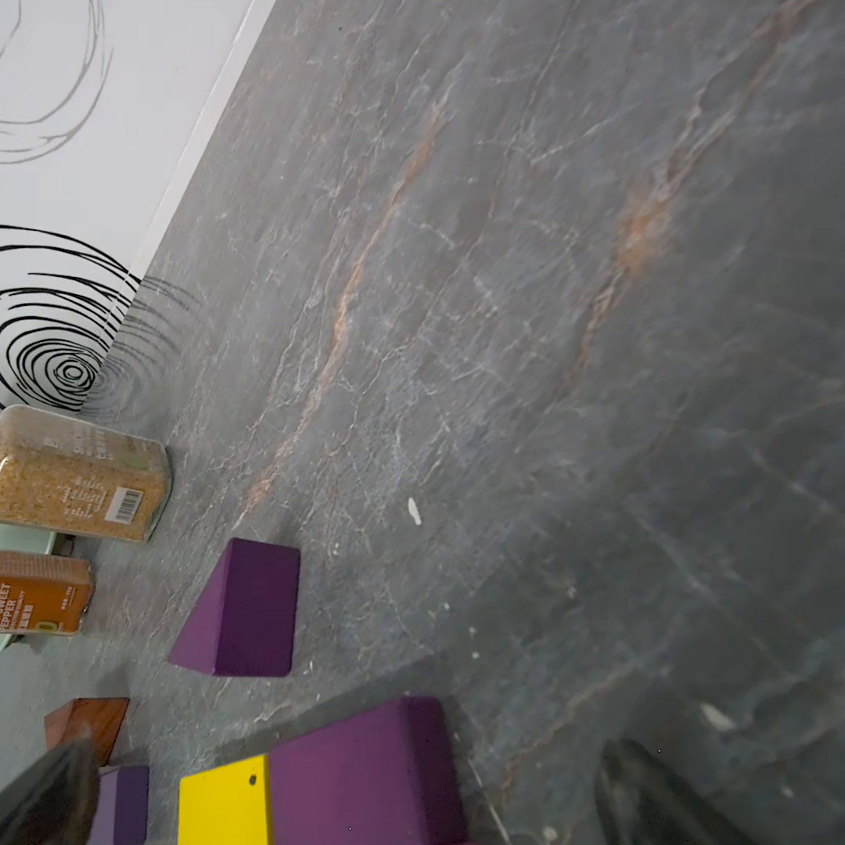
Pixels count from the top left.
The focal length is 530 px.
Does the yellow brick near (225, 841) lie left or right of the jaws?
left

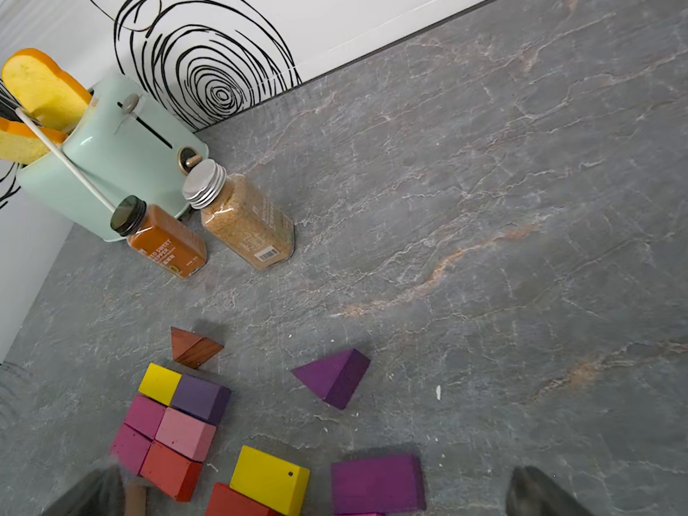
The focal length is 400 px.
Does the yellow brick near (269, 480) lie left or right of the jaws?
left

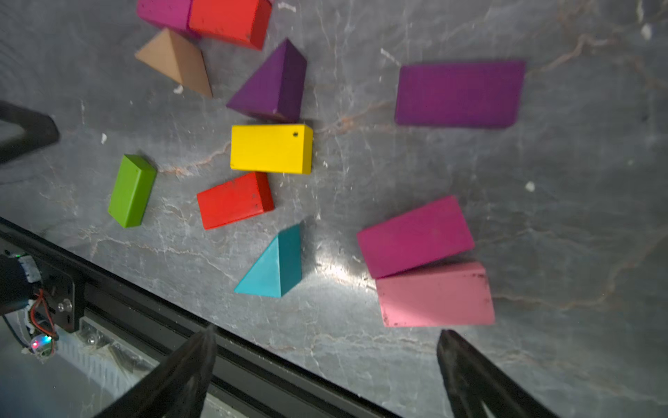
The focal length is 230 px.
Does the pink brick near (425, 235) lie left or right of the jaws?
right

